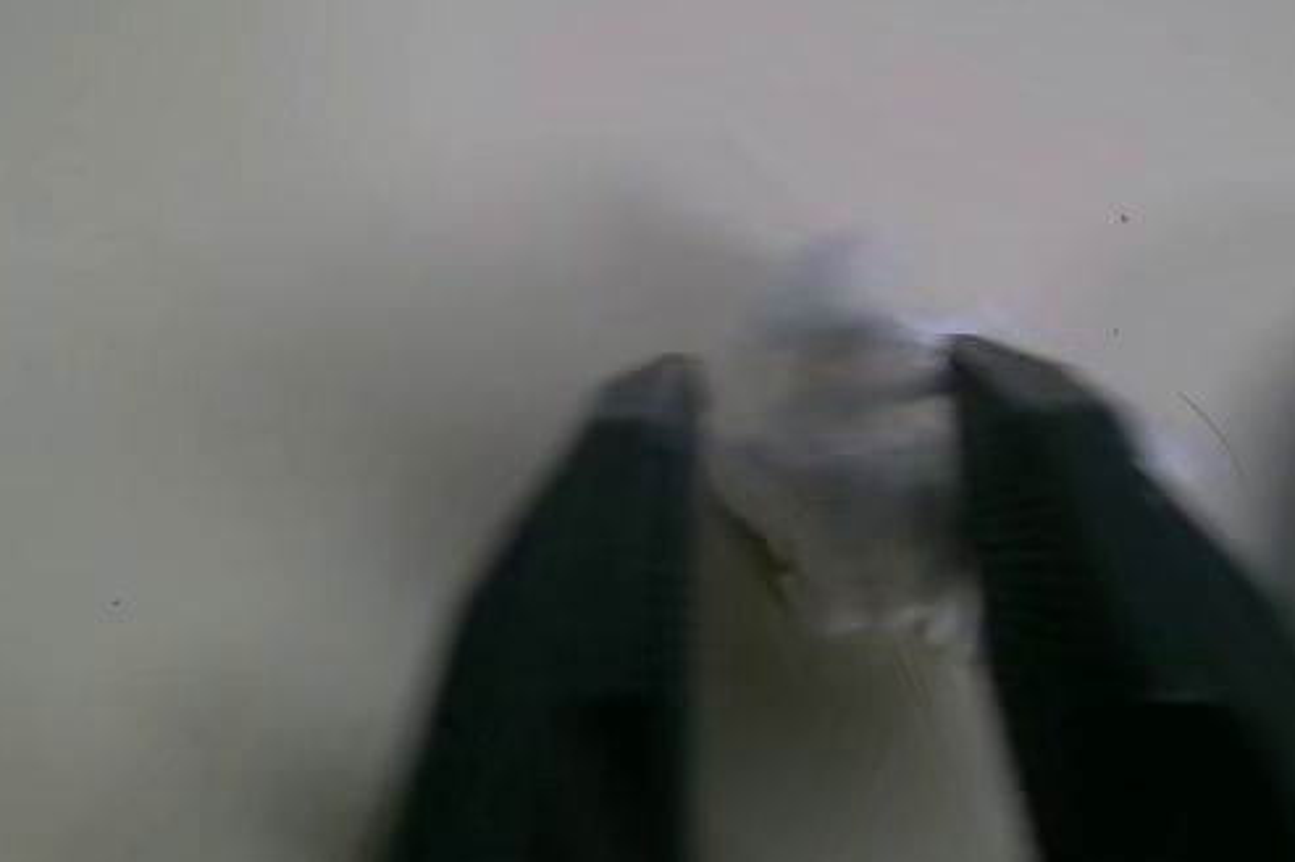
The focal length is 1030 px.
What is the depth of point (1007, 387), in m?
0.09
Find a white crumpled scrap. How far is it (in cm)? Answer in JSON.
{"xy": [852, 463], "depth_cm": 9.8}
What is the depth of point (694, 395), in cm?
9.1
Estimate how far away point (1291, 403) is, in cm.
15.5
